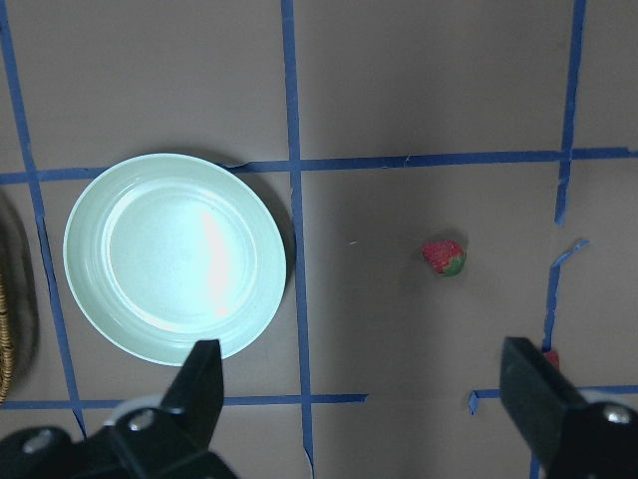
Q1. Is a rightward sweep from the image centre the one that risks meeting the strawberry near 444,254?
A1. yes

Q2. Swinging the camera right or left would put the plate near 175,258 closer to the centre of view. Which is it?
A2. left

